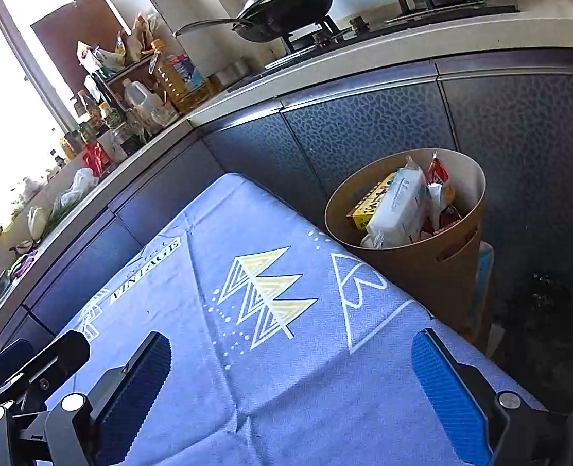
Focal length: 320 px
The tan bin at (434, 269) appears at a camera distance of 32.1 centimeters.
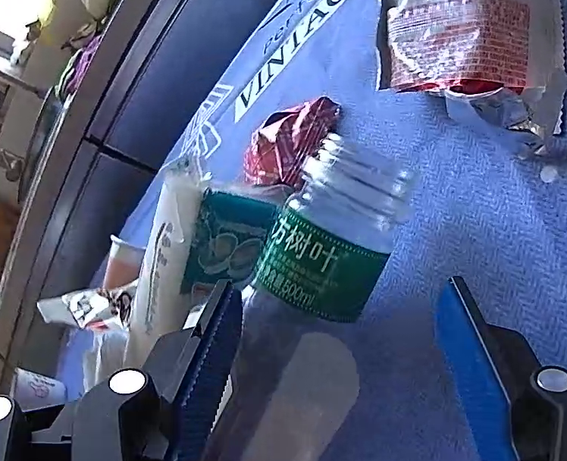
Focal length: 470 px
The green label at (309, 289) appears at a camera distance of 14.2 centimeters.
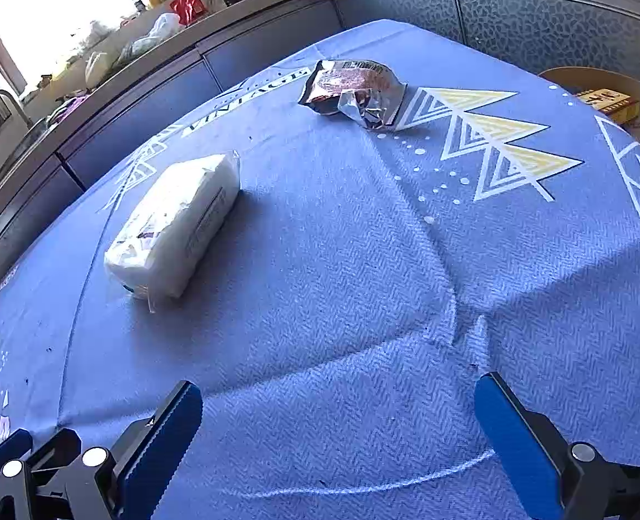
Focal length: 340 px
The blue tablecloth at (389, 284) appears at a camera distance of 14.5 centimeters.
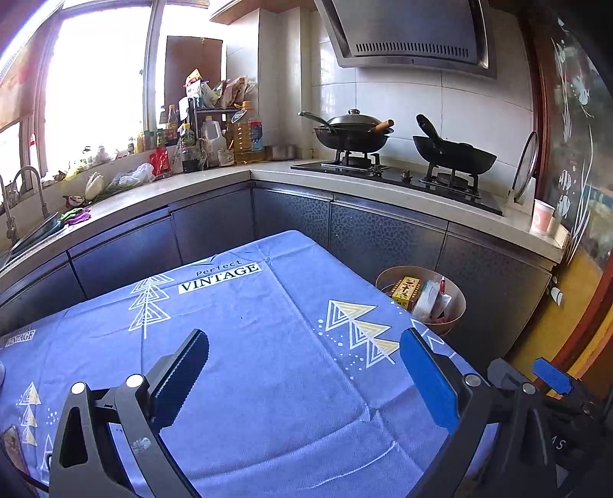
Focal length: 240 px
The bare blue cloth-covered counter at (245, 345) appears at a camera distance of 31.1 centimeters.
